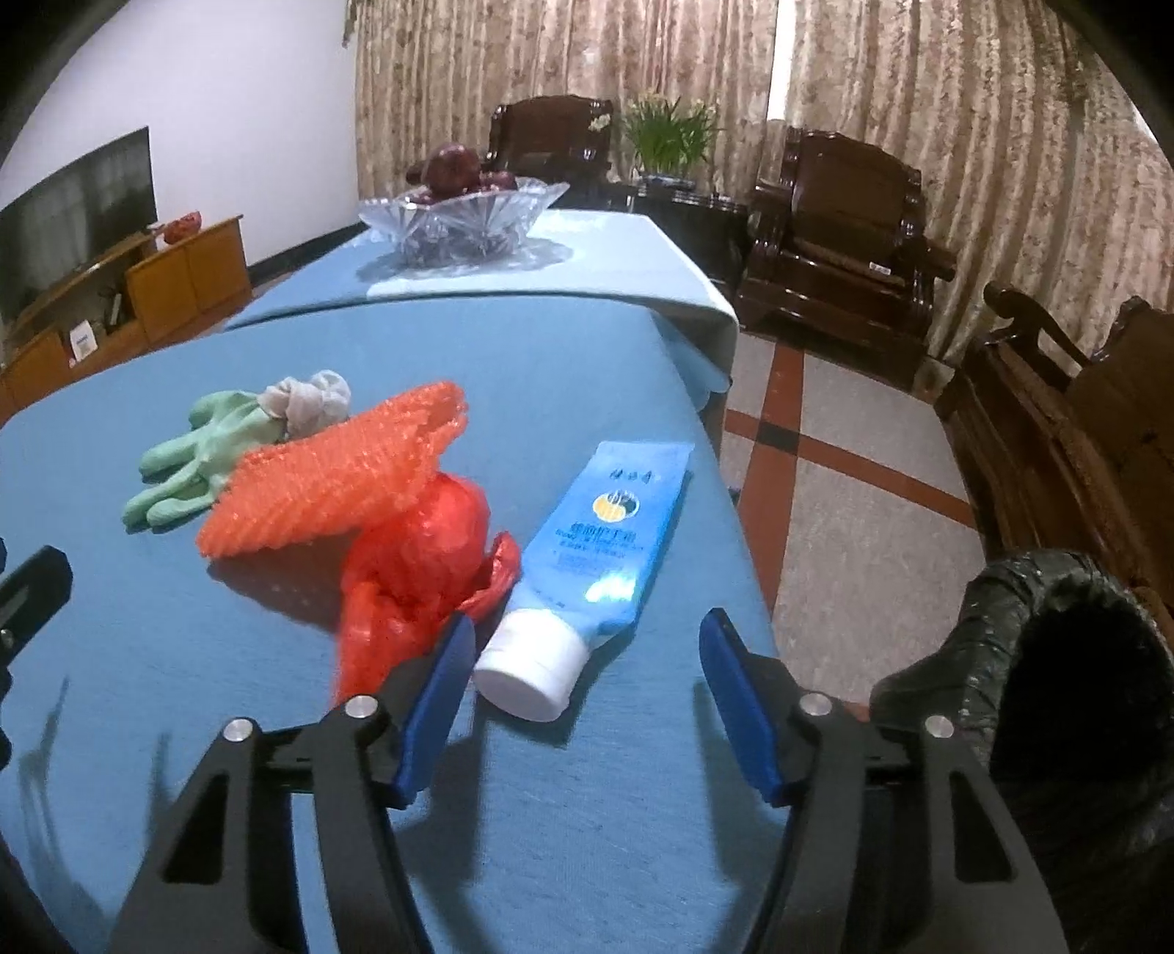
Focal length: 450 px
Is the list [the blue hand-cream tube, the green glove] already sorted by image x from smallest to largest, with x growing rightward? no
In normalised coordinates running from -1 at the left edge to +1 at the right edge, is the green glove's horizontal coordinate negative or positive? negative
